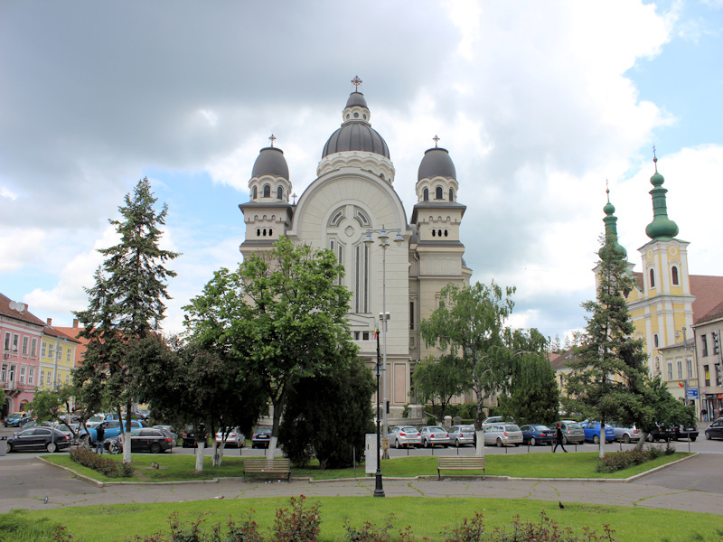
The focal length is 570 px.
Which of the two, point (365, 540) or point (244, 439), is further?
point (244, 439)

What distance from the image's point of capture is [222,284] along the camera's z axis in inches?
866

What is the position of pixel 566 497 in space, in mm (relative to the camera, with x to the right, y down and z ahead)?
(5357, 5925, 14883)

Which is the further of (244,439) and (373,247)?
(373,247)

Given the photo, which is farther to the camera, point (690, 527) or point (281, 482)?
point (281, 482)

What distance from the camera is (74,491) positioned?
647 inches

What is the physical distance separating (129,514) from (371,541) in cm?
664

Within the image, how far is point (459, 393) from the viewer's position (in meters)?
29.1

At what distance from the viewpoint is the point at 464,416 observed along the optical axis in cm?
4744

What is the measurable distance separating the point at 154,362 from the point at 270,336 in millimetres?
4158

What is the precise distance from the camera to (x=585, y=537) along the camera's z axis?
9359 millimetres

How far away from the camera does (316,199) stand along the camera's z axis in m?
59.7

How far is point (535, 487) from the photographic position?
17.0 m

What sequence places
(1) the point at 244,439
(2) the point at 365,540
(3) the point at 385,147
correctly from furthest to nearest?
1. (3) the point at 385,147
2. (1) the point at 244,439
3. (2) the point at 365,540

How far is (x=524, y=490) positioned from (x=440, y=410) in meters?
31.3

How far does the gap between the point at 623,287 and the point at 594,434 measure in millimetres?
13584

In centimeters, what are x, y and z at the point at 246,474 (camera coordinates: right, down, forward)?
(-405, 716, 1998)

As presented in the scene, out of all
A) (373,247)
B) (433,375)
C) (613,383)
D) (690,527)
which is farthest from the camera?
(373,247)

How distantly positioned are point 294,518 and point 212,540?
4.32 feet

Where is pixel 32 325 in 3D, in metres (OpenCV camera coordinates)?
(-33.99, 5.64, 58.69)

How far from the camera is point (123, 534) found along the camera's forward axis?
404 inches

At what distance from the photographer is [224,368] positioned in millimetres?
20062

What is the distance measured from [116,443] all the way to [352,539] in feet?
87.0
